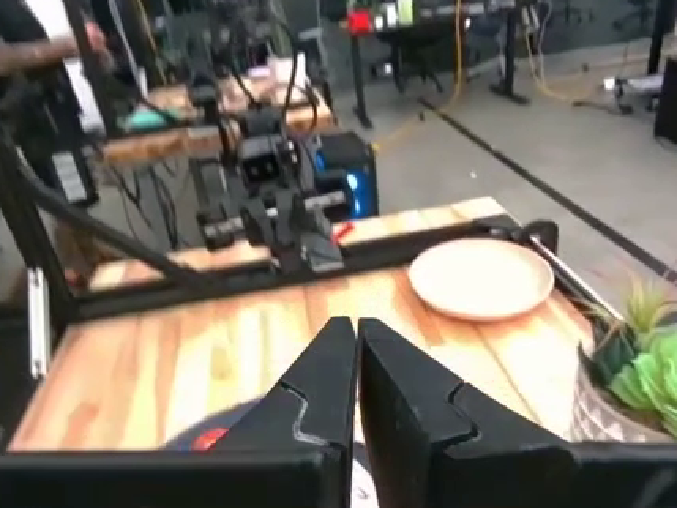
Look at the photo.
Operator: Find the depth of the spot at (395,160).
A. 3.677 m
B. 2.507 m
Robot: A
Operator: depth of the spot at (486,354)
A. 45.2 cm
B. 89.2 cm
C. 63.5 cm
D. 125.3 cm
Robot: C
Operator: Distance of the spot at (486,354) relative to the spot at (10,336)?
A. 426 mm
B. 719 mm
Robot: B
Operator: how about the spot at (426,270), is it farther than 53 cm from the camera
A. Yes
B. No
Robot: A
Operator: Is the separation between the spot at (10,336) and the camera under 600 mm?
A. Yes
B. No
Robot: B
